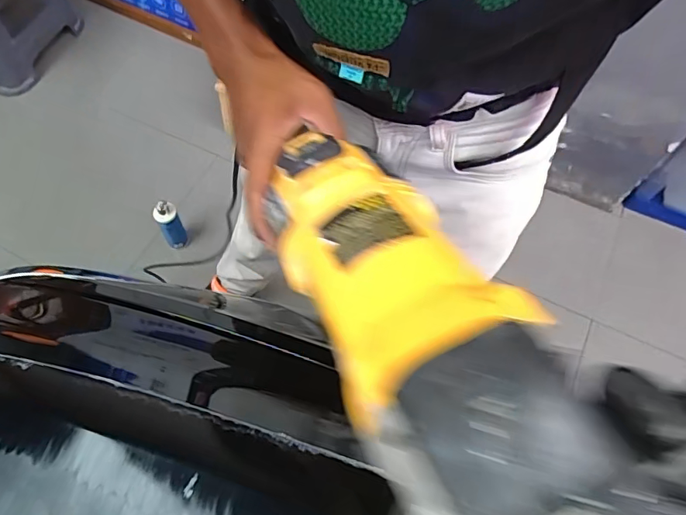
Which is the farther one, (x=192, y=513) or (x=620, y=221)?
(x=620, y=221)

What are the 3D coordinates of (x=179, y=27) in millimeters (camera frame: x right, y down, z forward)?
(-647, -905, 1819)

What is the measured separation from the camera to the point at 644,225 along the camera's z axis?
1.52 meters

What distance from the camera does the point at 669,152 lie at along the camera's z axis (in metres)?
1.30

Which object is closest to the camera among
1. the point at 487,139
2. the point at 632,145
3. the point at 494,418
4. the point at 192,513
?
the point at 494,418

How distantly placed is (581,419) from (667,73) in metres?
1.27

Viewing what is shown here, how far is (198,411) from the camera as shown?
34.0 centimetres

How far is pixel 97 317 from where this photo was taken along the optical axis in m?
0.96

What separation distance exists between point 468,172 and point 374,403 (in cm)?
37.5

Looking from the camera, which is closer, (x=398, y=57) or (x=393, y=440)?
(x=393, y=440)

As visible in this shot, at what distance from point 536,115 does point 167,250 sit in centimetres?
114.2

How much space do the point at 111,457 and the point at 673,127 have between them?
1.37 meters

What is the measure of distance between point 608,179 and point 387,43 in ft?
4.31

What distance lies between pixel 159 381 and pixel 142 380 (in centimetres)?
4.0

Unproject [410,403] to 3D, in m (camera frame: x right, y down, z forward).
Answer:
(0.024, 0.055, 0.189)

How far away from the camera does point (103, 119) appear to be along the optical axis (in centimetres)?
198.9

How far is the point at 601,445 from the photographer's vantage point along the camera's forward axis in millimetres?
173

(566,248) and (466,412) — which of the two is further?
(566,248)

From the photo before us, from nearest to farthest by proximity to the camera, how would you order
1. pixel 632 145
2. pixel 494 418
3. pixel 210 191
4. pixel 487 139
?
1. pixel 494 418
2. pixel 487 139
3. pixel 632 145
4. pixel 210 191

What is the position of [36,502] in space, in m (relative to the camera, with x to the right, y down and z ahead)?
(-0.205, 0.163, 0.304)

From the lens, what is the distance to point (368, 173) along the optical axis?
29.1 cm

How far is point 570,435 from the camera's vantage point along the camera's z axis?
0.567 feet

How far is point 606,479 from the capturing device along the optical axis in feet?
0.55
